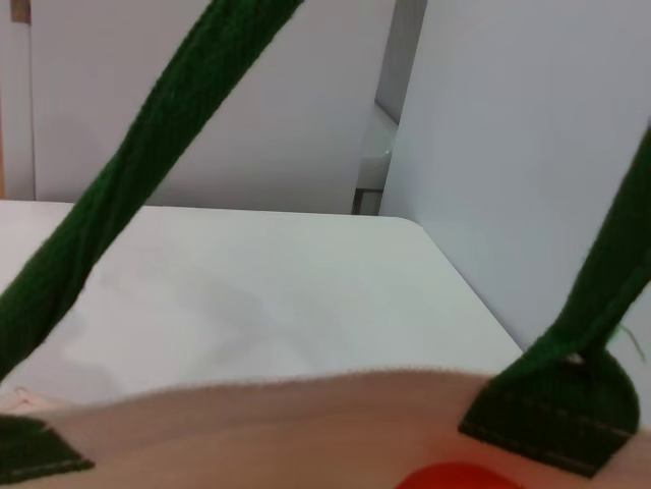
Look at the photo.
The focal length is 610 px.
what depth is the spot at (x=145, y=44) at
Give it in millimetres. Roughly 685 mm.
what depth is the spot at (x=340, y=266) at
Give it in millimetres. Roughly 659 mm.
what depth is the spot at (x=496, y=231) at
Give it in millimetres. Roughly 650 mm.
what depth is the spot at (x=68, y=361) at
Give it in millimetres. Roughly 467 mm.
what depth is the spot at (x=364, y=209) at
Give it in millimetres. Roughly 950 mm.
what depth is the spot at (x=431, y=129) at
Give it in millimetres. Roughly 798 mm.
